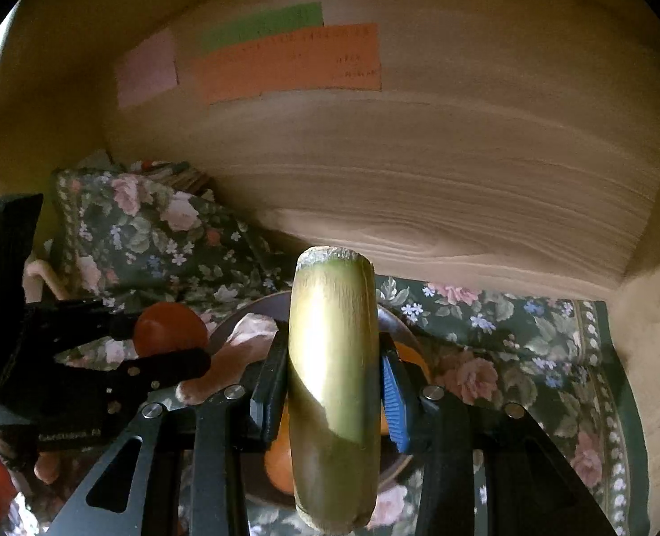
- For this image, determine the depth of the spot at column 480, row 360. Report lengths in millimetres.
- ~213 millimetres
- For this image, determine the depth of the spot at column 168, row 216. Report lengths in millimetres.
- ~255 millimetres
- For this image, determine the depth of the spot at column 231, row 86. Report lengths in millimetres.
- ~231 millimetres
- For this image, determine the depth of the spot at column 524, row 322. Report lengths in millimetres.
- ~229 millimetres
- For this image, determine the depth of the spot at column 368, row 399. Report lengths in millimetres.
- ~83 millimetres
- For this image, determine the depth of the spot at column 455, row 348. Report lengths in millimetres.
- ~228 millimetres
